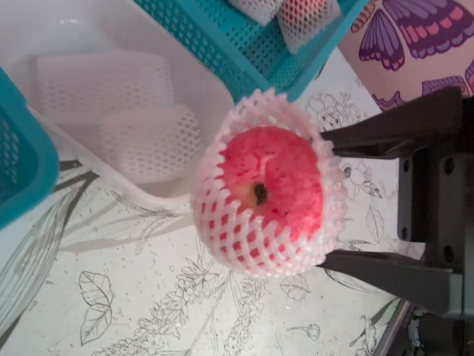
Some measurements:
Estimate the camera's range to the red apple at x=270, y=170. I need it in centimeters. The camera is 13.5 centimeters from the red apple at x=270, y=170.
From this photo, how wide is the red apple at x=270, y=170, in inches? I'd say 1.6 inches.
